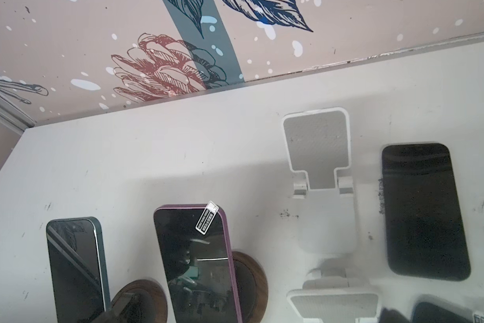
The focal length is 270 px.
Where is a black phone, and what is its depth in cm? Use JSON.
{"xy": [426, 247], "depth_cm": 27.4}
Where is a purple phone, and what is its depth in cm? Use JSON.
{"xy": [196, 253], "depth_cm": 24.0}
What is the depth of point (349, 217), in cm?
31.4
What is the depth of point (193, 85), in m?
0.562
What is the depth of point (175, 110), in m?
0.528
